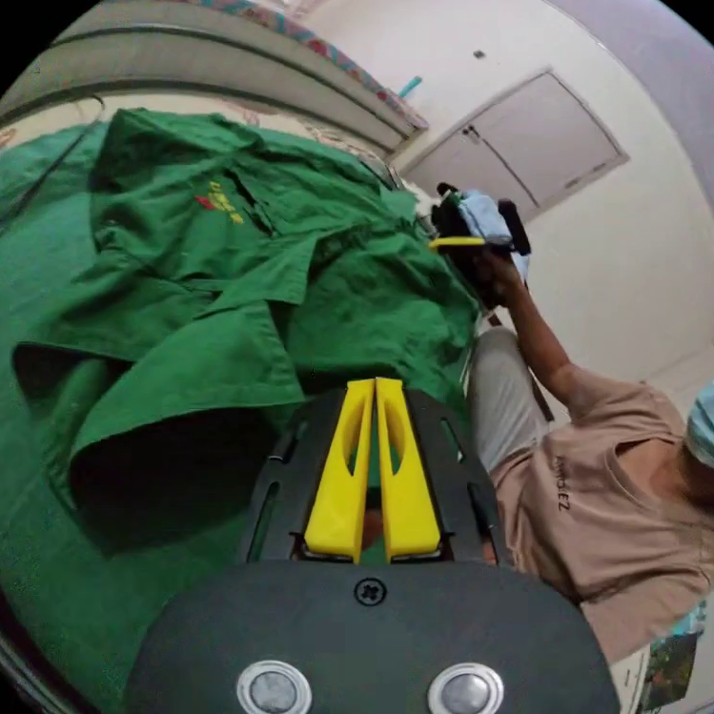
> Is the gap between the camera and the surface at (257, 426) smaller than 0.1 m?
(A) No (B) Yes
A
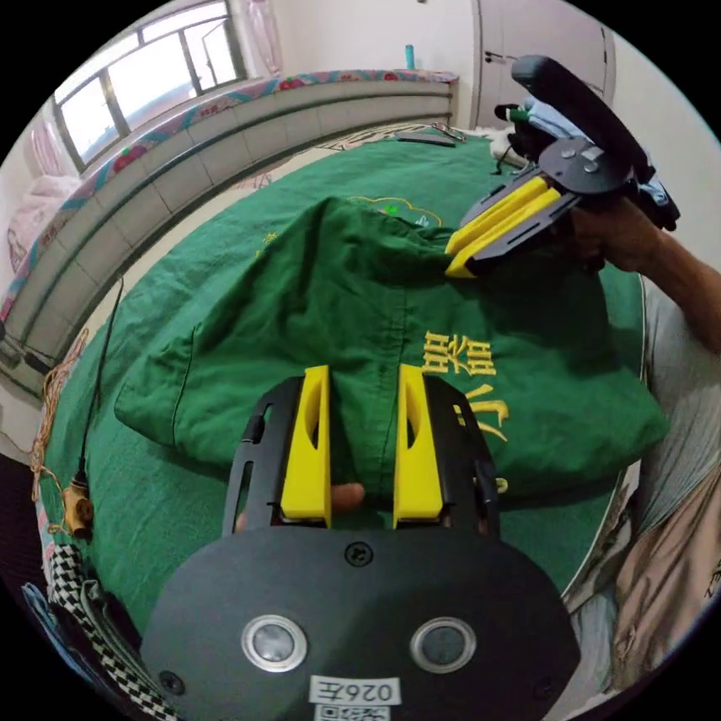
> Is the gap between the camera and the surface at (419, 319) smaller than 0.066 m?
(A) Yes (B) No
B
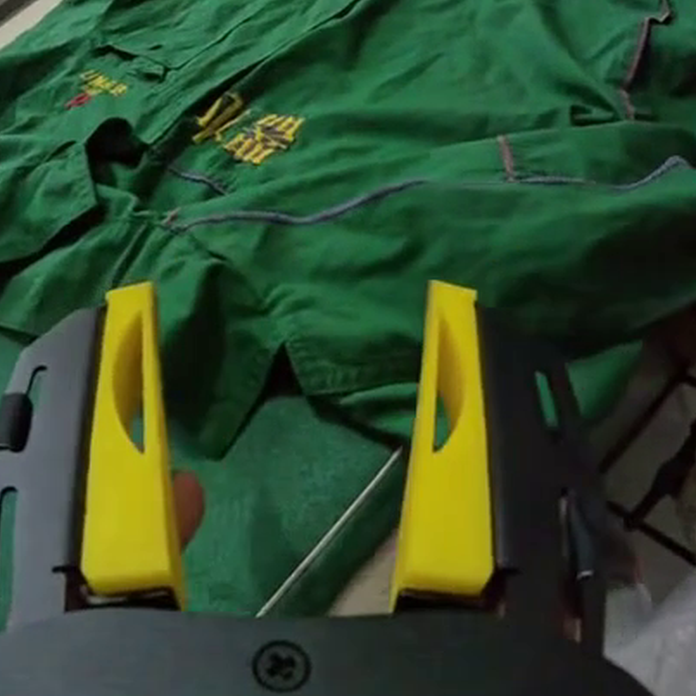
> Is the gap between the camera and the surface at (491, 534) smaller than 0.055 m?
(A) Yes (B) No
B
